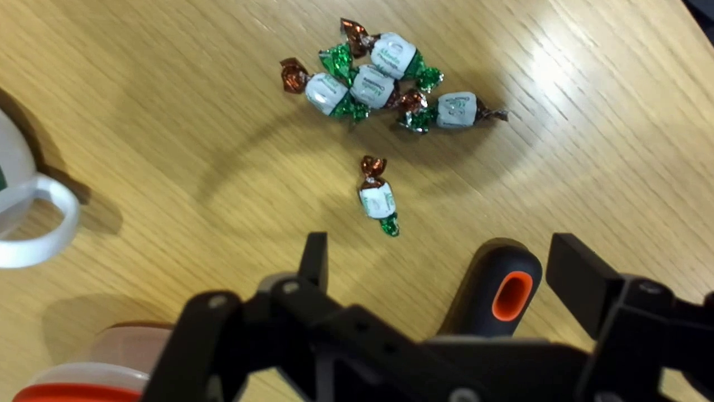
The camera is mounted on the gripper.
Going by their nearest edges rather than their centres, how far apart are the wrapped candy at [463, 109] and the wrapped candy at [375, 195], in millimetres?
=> 27
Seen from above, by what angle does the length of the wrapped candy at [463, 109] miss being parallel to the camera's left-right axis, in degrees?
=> 10
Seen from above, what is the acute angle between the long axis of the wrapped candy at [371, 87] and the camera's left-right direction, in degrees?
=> 34
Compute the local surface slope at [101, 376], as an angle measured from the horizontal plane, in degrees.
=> 80
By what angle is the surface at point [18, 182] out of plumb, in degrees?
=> 6
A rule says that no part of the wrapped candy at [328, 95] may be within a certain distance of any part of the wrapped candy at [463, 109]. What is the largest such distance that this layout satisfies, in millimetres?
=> 20
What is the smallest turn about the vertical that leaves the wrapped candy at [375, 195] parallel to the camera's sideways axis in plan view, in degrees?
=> 75
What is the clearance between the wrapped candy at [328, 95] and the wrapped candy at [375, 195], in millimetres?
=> 24
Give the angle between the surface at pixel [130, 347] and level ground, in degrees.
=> 77
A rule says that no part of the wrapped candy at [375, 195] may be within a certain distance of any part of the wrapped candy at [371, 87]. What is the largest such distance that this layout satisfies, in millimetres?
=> 33
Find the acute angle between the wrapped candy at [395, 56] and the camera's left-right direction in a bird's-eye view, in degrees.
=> 25
